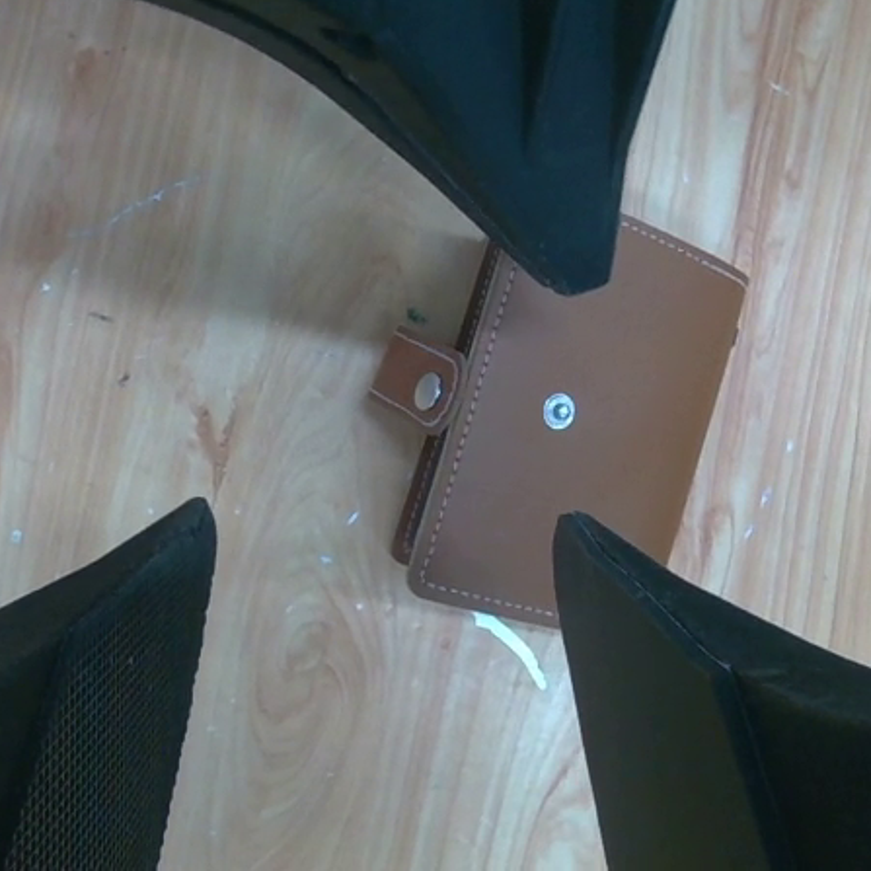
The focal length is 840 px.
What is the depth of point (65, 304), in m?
0.233
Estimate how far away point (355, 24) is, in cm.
11.1
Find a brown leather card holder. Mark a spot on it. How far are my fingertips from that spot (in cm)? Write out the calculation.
Where the fingertips would meet: pixel (383, 516), depth ≈ 14.9 cm
Brown leather card holder: pixel (564, 404), depth ≈ 20.6 cm
Forward = object depth − fingertip depth = 20.6 − 14.9 = 5.7 cm
Right of the fingertips ≈ 4.4 cm
Down from the fingertips ≈ -2.0 cm
Total distance = √(forward² + right² + down²) = √(5.7² + 4.4² + (-2.0)²) = 7.5 cm
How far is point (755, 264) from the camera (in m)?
0.246
